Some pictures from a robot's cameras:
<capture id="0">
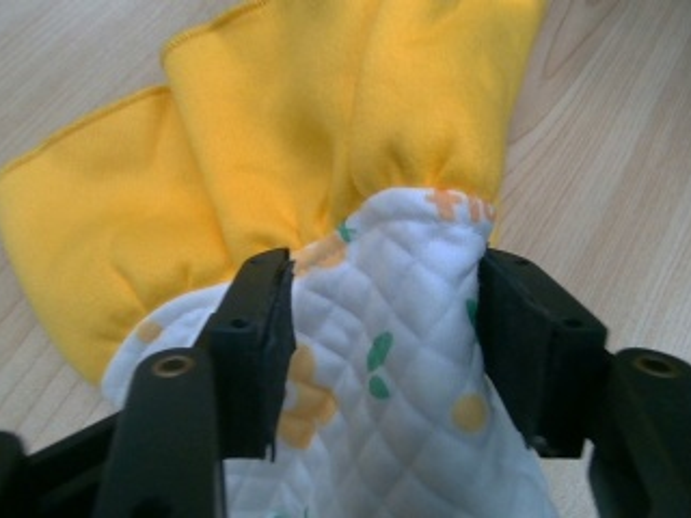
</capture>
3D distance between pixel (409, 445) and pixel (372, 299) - 29 mm
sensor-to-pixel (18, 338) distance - 154 mm
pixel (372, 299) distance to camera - 97 mm
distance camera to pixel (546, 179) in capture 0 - 187 mm
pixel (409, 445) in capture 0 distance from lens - 86 mm
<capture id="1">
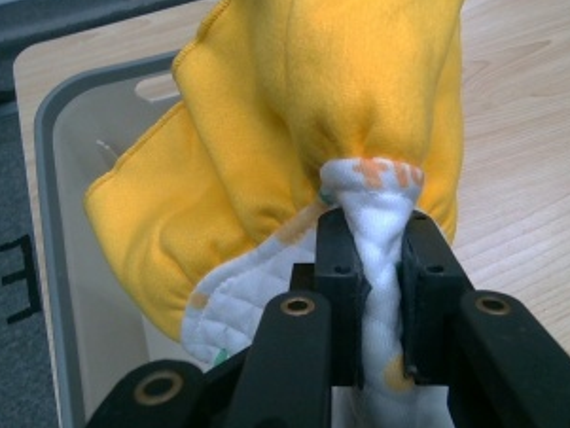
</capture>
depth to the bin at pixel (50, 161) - 259 mm
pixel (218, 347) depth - 136 mm
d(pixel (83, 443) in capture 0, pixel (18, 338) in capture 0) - 117 mm
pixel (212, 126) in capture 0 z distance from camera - 143 mm
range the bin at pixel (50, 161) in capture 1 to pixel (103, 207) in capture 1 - 107 mm
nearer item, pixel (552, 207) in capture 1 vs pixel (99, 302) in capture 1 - pixel (99, 302) in capture 1
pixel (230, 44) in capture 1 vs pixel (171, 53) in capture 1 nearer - pixel (230, 44) in capture 1
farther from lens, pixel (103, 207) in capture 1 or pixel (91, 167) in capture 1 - pixel (91, 167) in capture 1
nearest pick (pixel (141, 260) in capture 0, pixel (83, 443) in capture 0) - pixel (83, 443) in capture 0
